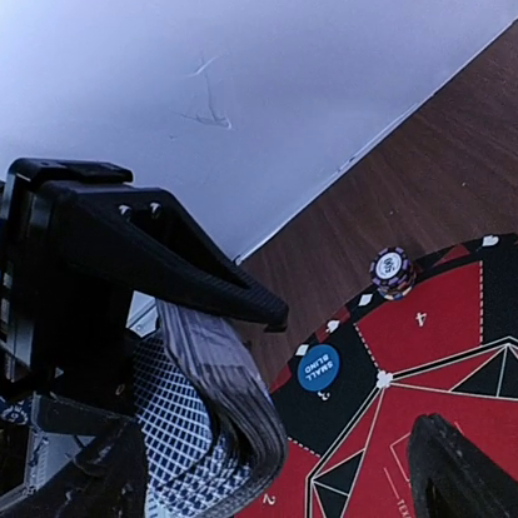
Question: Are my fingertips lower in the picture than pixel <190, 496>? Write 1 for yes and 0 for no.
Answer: 0

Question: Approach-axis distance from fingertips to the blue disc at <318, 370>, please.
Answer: 233 mm

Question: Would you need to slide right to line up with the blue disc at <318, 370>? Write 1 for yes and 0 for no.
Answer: 1

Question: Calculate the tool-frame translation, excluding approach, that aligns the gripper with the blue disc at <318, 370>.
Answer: 44 mm right, 203 mm down

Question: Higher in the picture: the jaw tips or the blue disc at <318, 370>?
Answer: the blue disc at <318, 370>

